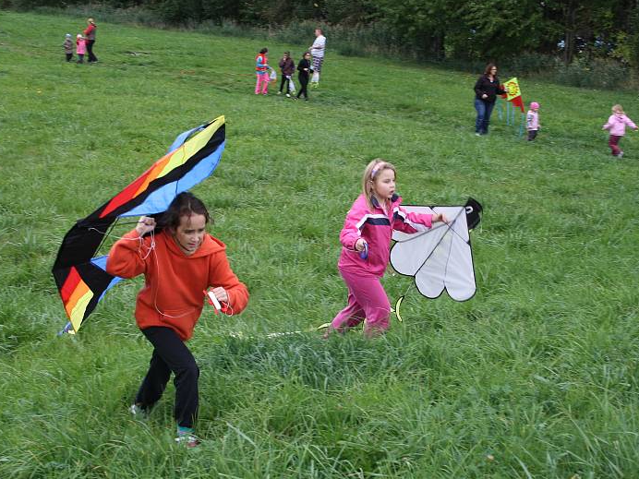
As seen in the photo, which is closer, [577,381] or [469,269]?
[577,381]

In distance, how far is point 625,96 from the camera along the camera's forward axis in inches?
1066

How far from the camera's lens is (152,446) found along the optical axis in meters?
3.31

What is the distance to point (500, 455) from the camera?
3106mm

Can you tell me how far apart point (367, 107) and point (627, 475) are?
1891cm

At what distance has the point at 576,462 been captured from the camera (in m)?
2.99

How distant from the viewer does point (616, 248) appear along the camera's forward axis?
7967 mm

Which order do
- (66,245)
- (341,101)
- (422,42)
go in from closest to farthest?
1. (66,245)
2. (341,101)
3. (422,42)

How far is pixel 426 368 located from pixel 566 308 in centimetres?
191

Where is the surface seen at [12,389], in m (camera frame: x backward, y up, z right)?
(-4.15, -0.92, -1.88)

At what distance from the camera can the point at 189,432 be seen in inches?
140

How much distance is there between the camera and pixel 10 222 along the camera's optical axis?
25.5ft

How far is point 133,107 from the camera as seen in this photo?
1605 centimetres

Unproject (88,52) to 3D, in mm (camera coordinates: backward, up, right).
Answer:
(-25195, 6963, -8593)

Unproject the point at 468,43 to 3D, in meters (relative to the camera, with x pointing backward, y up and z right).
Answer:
(-34.63, 9.94, 7.57)

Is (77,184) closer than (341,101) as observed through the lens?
Yes

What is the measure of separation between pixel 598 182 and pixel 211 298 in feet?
34.1

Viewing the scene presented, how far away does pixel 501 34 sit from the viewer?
33.8 meters

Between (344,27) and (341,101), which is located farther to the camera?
(344,27)

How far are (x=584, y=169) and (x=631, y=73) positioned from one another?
810 inches

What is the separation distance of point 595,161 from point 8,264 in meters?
11.9

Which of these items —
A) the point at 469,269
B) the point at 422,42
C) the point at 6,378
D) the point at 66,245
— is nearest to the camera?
the point at 66,245

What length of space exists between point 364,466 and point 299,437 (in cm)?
38
